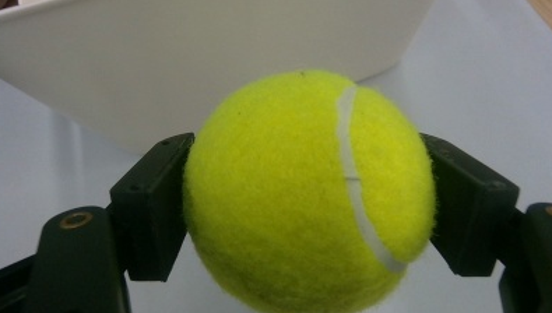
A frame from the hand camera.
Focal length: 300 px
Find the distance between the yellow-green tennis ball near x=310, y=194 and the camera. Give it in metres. 0.068 m
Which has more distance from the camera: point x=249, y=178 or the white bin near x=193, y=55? the white bin near x=193, y=55
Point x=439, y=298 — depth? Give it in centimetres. 19.4 cm
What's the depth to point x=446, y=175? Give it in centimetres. 8.3 cm
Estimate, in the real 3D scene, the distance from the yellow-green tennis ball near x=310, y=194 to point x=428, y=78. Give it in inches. 9.0 in
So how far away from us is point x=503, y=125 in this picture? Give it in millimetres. 233 mm
